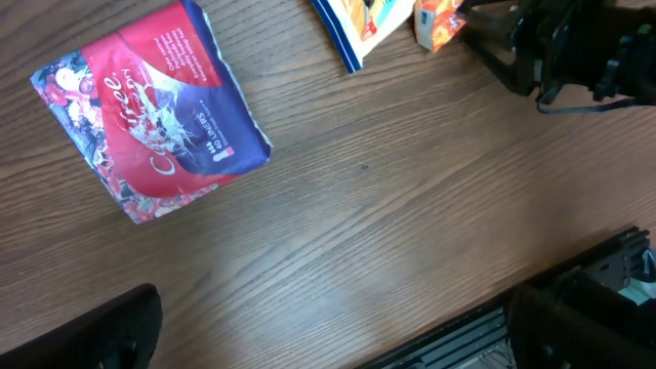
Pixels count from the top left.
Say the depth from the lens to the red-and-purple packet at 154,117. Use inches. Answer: About 9.3 inches
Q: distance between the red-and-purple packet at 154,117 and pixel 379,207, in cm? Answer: About 23.6 centimetres
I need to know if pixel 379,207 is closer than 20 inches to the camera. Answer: Yes
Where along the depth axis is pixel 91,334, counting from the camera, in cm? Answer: About 7.0 centimetres
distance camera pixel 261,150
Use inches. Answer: About 10.5 inches
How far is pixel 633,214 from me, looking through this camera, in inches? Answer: About 18.8 inches
